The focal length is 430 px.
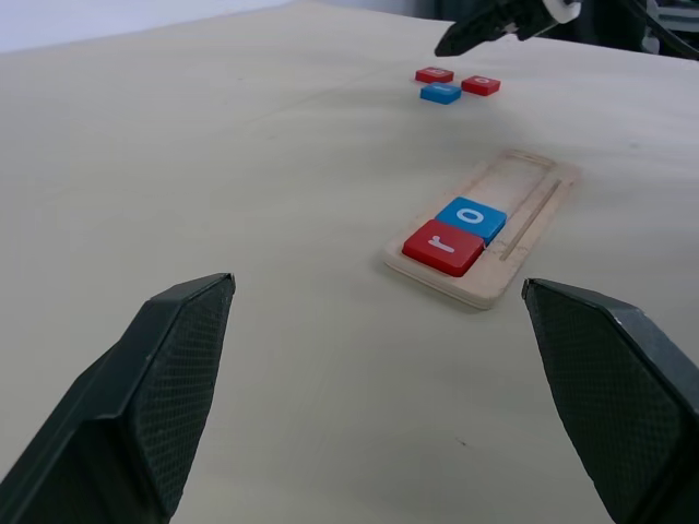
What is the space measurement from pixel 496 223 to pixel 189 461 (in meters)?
0.21

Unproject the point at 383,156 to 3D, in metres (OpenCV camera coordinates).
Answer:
(0.026, -0.082, 0.324)

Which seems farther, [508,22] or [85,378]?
[508,22]

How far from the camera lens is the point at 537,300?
9.7cm

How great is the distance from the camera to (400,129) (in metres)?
0.36

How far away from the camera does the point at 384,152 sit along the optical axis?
1.080 feet

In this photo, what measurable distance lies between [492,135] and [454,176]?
3.39 inches

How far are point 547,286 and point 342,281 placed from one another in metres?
0.13

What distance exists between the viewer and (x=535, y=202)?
0.908 ft

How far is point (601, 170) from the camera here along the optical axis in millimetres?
317

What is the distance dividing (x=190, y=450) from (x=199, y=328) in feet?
0.07

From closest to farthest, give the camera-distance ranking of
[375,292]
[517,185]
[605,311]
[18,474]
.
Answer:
1. [18,474]
2. [605,311]
3. [375,292]
4. [517,185]

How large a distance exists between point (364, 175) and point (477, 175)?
0.08 meters

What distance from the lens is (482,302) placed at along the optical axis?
20.4cm

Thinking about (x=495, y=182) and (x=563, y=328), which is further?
(x=495, y=182)

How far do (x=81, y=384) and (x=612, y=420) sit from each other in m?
0.08

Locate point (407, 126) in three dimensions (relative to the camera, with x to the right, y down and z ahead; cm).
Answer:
(5.1, -12.0, 37.1)

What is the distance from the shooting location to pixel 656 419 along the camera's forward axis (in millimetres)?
61

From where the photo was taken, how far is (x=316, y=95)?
42.3cm

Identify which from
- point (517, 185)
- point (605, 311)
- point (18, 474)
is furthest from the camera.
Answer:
point (517, 185)

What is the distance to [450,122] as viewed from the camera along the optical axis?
0.38 metres

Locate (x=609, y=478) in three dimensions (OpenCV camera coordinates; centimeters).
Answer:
(4.3, 3.5, 7.0)

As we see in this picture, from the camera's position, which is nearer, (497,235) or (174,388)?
(174,388)
